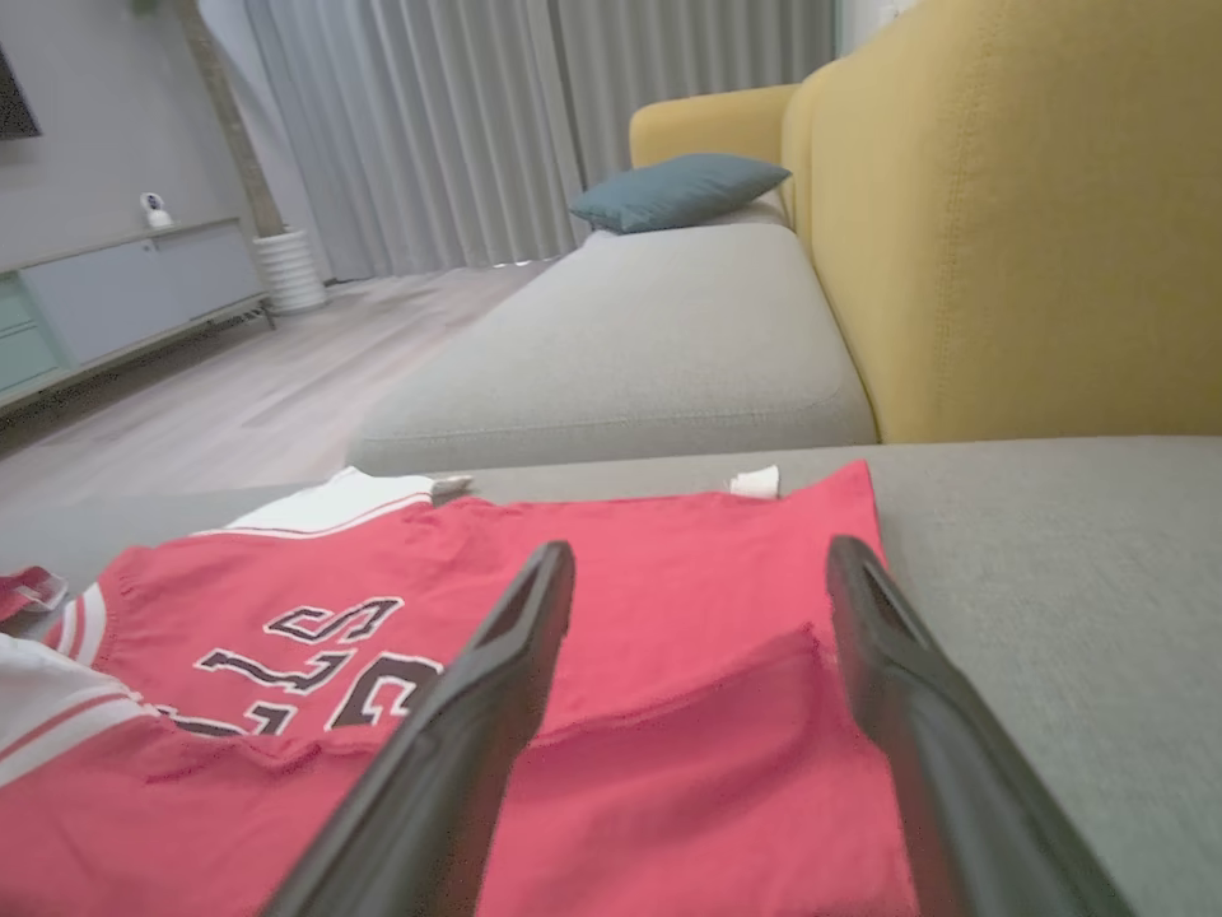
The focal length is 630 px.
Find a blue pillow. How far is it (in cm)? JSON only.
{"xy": [698, 186], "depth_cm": 157.6}
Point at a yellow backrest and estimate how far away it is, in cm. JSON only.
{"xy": [1077, 163], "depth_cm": 40.8}
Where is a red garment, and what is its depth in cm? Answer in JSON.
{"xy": [698, 804], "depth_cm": 18.5}
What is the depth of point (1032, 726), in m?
0.208
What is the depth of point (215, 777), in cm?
21.7
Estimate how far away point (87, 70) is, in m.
2.319
